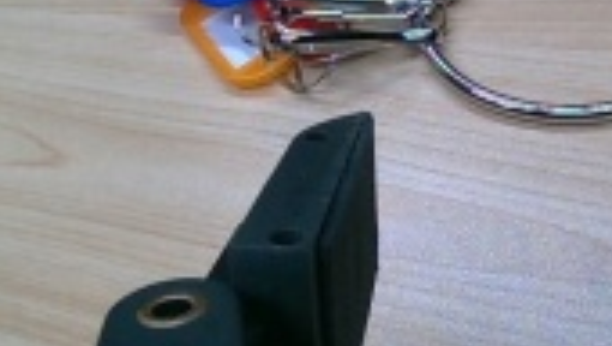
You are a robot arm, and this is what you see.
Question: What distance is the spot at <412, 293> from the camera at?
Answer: 14.3 cm

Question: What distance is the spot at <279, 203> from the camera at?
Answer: 8.4 cm

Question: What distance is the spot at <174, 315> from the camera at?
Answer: 7.4 cm

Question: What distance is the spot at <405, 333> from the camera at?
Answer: 13.9 cm

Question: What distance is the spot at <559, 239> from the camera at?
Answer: 13.7 cm

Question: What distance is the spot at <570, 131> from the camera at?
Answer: 15.0 cm

